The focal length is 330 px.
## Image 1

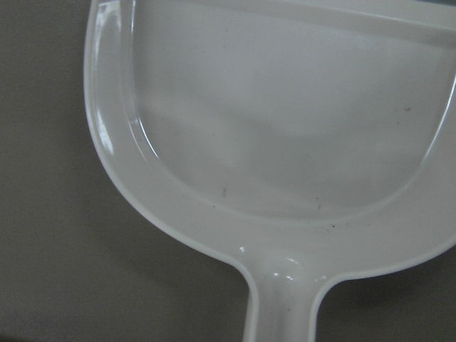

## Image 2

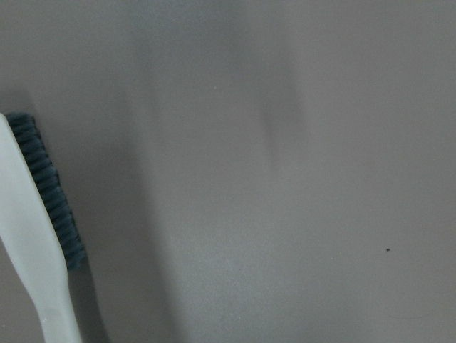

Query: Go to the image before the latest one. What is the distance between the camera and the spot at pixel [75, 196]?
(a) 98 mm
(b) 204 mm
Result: b
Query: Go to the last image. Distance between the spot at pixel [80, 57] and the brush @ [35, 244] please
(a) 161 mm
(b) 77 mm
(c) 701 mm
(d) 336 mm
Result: a
